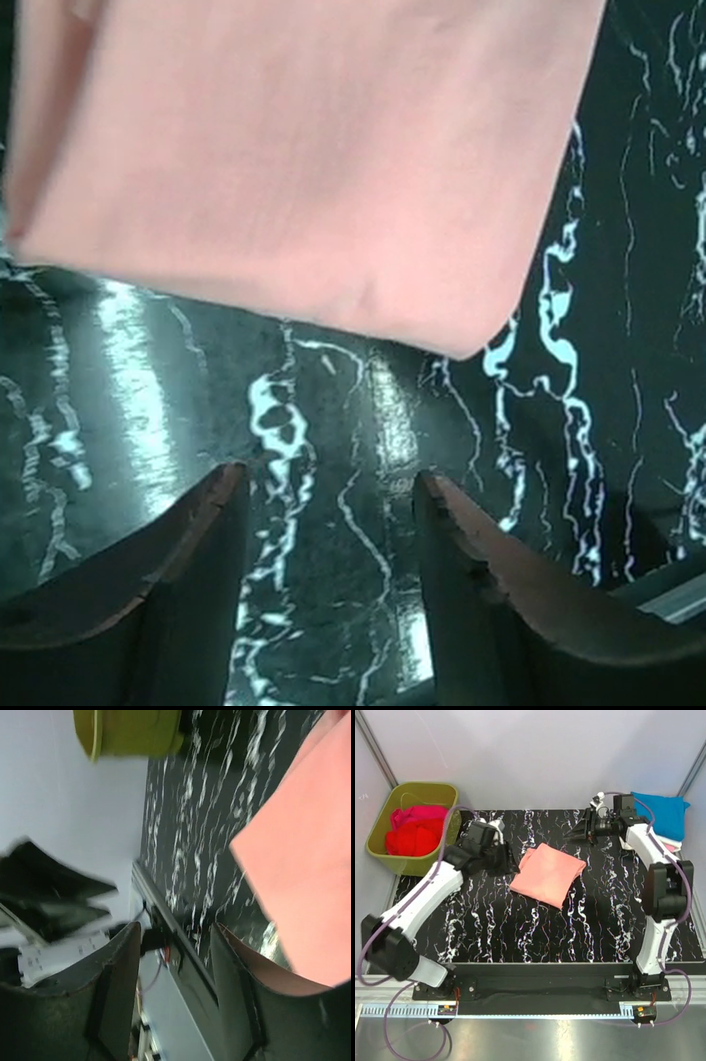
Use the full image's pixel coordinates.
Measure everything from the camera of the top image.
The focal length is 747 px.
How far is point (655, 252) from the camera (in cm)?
43.1
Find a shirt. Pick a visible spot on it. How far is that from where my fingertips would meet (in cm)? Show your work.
Where the fingertips would meet: at (331, 489), depth ≈ 14.9 cm
Shirt: at (299, 117), depth ≈ 27.7 cm
Ahead = object depth - fingertip depth = 27.7 - 14.9 = 12.8 cm
Right of the fingertips ≈ -1.3 cm
Down from the fingertips ≈ -12.2 cm
Straight-line distance = √(ahead² + right² + down²) = √(12.8² + (-1.3)² + (-12.2)²) = 17.7 cm
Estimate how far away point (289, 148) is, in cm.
27.7
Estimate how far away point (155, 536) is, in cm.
10.4
